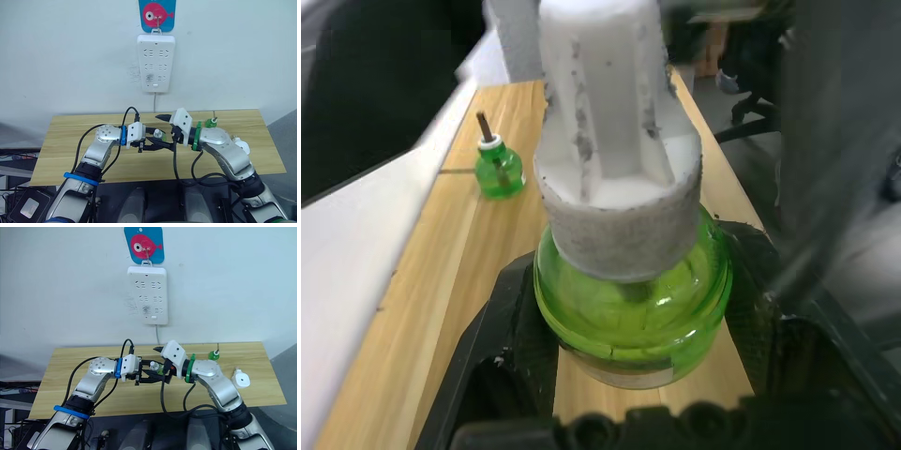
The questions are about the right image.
shallower of the surface at [628, 284] and the surface at [374, 384]:
surface at [628, 284]
distance from the surface at [599, 327] to the surface at [374, 384] (cm):
24.6
the surface at [339, 413]-the surface at [432, 230] closer to camera:
surface at [339, 413]
the surface at [311, 384] distance to camera (cm):
23.7
farther item, the surface at [427, 318] vs the surface at [599, 327]:
surface at [427, 318]
point-to-point distance the surface at [311, 384]–the surface at [427, 318] (cm):
7.8
